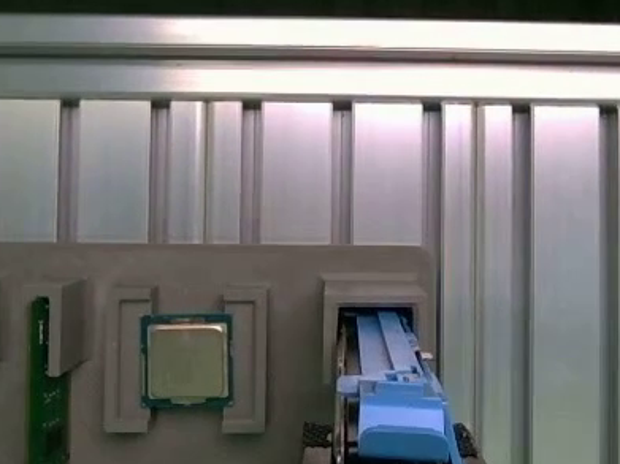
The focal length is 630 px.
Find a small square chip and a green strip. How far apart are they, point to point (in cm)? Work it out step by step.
Small square chip: pixel (186, 349), depth ≈ 24.9 cm
Green strip: pixel (48, 393), depth ≈ 24.4 cm
Offset in the image plane ≈ 5.6 cm
Depth offset = 24.9 − 24.4 = 0.5 cm
Total distance = √(offset in the image plane² + depth offset²) = √(5.6² + 0.5²) = 5.6 cm
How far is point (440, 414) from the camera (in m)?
0.131
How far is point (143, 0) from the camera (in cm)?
110.3
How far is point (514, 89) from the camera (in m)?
0.279
